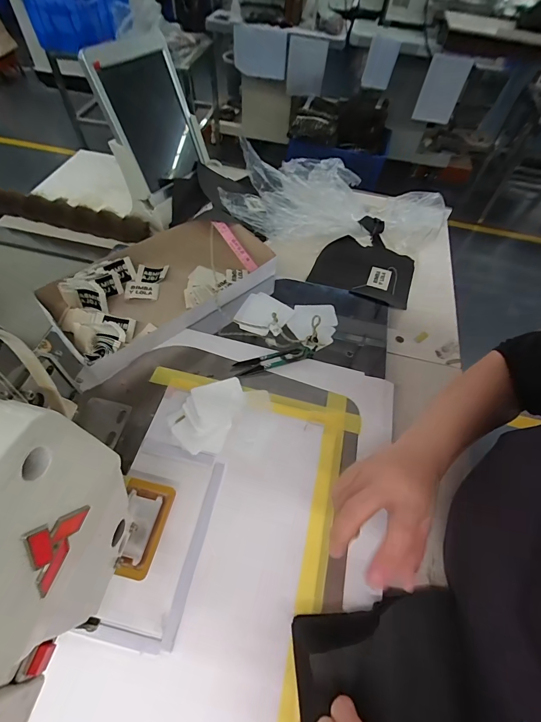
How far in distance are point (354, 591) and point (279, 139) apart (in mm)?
2550

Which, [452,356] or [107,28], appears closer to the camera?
[452,356]

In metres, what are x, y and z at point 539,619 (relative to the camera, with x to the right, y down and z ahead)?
(0.172, 0.165, 0.221)

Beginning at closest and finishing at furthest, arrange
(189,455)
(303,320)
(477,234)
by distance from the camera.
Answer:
(189,455), (303,320), (477,234)

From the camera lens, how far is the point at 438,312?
585mm

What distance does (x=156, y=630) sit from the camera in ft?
0.981

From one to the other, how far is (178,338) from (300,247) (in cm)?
26.9

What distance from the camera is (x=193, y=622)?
0.303m

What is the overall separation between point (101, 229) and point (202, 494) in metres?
0.476

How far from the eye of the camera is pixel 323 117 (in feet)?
7.598

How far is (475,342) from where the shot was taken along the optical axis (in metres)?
1.812

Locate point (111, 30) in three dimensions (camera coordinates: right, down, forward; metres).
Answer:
(-0.718, -1.490, 1.557)

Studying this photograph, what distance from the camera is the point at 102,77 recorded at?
18.36 inches

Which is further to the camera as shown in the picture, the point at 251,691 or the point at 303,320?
the point at 303,320

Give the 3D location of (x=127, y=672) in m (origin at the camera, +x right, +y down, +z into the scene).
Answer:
(-0.118, 0.255, 0.283)

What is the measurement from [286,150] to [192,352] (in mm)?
2399

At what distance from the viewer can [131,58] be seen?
48.3 cm

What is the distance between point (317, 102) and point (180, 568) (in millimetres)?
2546

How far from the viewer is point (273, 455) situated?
393 millimetres

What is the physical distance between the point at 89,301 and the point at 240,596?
1.334ft

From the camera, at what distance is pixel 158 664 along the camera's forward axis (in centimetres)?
28.6

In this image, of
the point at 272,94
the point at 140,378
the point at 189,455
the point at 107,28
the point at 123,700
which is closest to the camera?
the point at 123,700

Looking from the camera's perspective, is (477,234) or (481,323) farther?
(477,234)
